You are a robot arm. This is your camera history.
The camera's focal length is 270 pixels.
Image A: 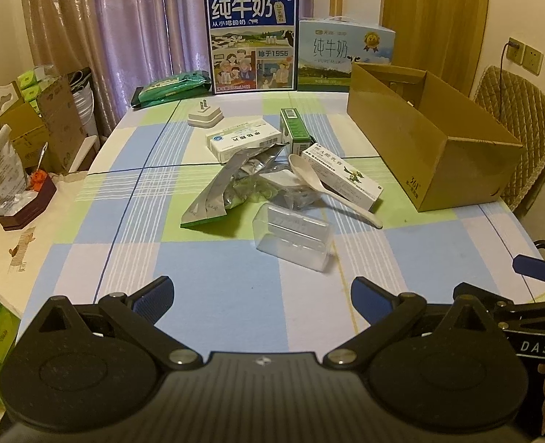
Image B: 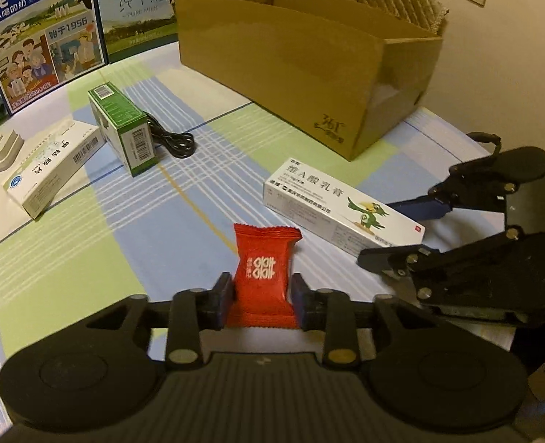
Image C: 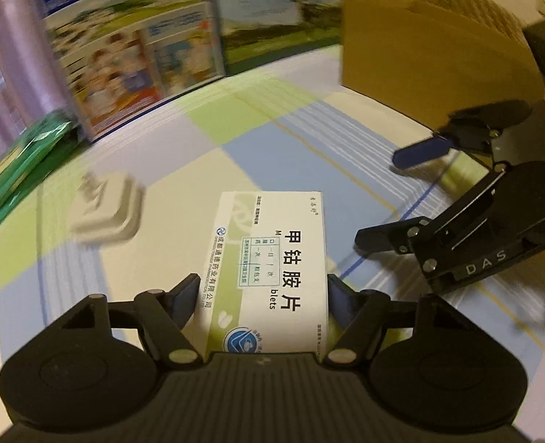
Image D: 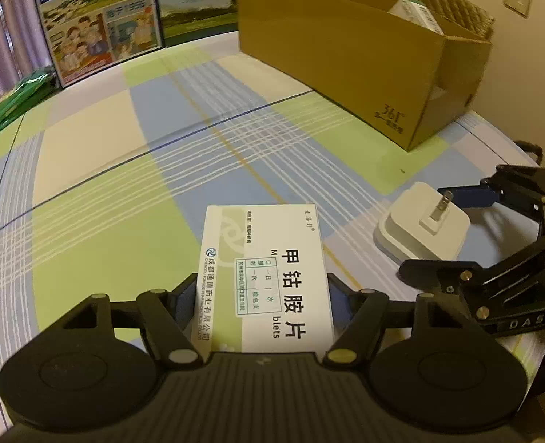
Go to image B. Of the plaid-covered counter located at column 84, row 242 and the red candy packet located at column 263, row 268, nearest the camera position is the red candy packet.
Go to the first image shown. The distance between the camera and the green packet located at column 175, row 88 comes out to 610 mm.
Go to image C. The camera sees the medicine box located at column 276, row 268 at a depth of 142 mm.
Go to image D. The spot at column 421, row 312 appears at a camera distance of 77 mm.
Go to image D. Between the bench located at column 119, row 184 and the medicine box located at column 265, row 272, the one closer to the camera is the medicine box.
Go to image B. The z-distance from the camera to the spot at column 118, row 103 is 210 mm.
